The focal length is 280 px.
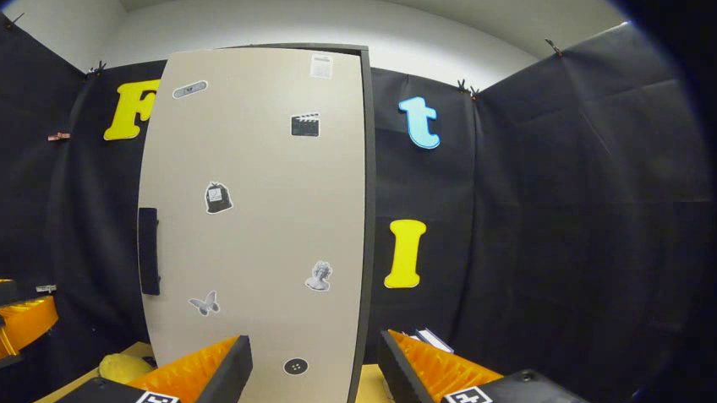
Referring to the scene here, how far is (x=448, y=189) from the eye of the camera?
1.105 metres

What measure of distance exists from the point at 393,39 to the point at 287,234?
1.353 metres

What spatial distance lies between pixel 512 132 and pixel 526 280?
63.6cm

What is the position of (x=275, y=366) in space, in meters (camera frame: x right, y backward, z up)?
(-0.123, -0.348, -0.305)

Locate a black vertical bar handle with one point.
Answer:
[149,252]

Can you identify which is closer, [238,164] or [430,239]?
[238,164]

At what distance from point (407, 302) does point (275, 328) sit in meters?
0.770

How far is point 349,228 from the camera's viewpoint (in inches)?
15.77

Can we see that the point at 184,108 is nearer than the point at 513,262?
Yes

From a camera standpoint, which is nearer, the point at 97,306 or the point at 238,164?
the point at 238,164

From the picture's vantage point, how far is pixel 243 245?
0.354 metres

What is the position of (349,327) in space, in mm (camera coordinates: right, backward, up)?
(-7, -388, -227)

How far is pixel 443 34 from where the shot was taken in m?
1.303

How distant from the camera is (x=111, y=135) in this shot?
0.695 metres

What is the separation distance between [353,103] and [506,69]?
1618mm

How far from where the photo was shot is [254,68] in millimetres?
380

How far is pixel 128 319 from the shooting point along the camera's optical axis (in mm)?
650

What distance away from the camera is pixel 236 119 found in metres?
0.364
